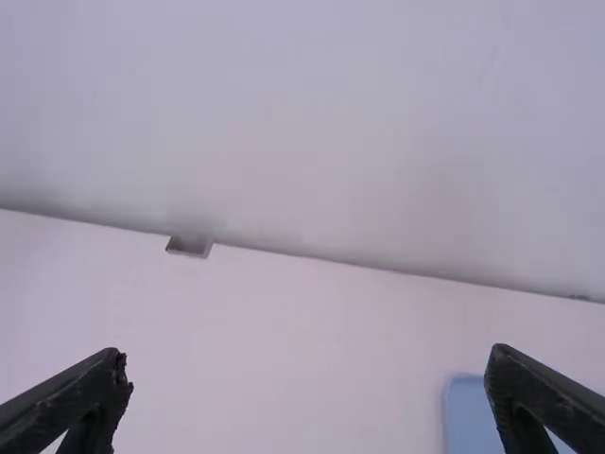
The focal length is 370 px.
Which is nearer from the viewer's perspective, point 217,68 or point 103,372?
point 103,372

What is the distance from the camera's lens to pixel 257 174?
1.577 ft

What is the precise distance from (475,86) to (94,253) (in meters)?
0.530

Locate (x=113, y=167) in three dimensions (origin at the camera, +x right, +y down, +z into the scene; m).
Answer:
(-0.265, -0.089, 0.516)

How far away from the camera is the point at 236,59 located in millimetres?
374

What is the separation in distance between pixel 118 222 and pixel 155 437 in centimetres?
35.0

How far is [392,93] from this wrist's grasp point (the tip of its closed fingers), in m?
0.339

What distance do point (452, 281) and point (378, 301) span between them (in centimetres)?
13.5

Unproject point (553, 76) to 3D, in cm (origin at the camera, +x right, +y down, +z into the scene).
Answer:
(22.7, -14.1, 33.4)

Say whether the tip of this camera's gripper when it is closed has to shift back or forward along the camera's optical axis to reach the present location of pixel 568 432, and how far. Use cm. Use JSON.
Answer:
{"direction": "back", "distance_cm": 2.9}

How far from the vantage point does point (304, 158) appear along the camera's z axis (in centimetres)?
44.9

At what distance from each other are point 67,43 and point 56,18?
0.024 metres

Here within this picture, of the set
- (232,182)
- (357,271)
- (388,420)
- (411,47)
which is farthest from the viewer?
(357,271)

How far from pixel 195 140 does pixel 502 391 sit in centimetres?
43.9

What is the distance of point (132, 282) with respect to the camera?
0.504 metres

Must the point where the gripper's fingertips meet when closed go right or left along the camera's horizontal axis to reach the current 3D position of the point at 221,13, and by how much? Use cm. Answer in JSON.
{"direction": "left", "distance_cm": 7.8}

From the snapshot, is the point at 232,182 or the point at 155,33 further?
the point at 232,182

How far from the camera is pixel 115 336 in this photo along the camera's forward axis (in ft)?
1.476

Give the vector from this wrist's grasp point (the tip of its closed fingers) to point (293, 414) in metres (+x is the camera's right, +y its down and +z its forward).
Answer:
(-0.012, 0.164, 0.306)

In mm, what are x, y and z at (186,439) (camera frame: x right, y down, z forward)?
(-121, 214, 379)

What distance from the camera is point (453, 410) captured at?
40.7 cm

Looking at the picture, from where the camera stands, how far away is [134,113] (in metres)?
0.444

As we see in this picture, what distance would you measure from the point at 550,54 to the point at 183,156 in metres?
0.408

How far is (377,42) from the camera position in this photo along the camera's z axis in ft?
1.116

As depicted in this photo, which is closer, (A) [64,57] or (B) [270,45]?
(B) [270,45]

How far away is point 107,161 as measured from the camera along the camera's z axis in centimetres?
50.9

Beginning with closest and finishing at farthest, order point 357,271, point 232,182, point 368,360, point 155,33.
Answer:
point 155,33
point 368,360
point 232,182
point 357,271
